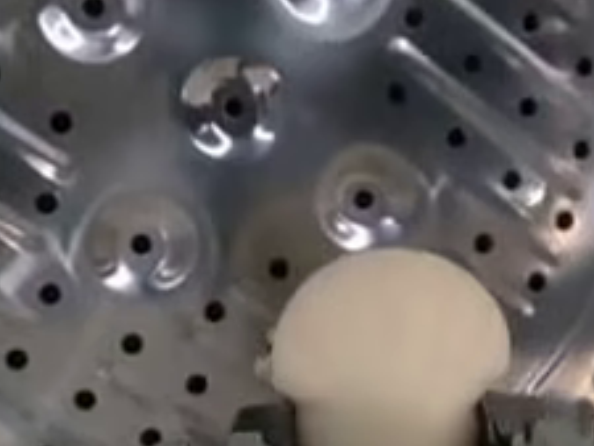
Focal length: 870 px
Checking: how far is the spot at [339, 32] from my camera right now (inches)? 10.9 inches, roughly.
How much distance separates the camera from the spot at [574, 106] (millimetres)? 294 millimetres from the camera.
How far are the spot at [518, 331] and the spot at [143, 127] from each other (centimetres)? Roughly 14.4 centimetres in a straight line.
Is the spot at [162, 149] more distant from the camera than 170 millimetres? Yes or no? Yes
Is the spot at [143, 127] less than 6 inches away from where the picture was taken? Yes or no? No
